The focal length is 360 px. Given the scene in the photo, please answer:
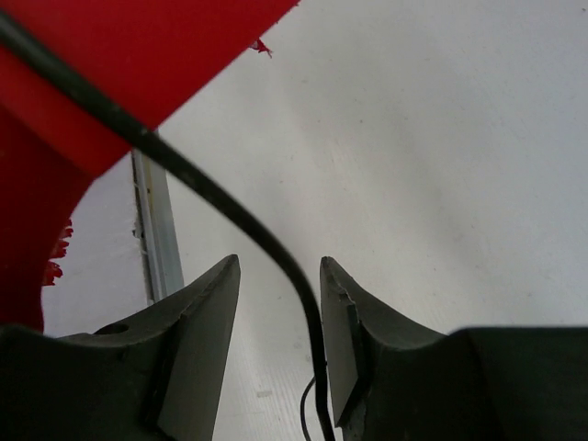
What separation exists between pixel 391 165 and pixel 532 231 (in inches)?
5.84

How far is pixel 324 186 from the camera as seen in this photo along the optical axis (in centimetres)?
39.7

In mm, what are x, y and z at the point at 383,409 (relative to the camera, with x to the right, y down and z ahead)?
(15, 32, 62)

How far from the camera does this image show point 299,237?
0.381 m

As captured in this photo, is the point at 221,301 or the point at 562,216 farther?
the point at 562,216

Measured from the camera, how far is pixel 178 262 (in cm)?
40.0

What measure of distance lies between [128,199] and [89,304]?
13.0 cm

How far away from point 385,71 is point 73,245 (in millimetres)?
438

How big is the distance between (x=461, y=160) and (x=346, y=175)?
0.121m

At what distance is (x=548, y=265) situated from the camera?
1.055 feet

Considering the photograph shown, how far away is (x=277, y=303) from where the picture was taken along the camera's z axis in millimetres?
360

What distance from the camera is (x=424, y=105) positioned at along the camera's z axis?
40.9 centimetres

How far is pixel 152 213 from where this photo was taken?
43.3cm

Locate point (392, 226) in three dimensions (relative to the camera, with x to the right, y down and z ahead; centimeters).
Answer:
(10.0, 0.0, 36.5)

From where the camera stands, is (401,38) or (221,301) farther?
(401,38)

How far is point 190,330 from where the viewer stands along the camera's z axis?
0.084 meters

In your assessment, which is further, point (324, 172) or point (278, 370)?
point (324, 172)

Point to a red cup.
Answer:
(152, 60)

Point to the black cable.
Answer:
(217, 197)
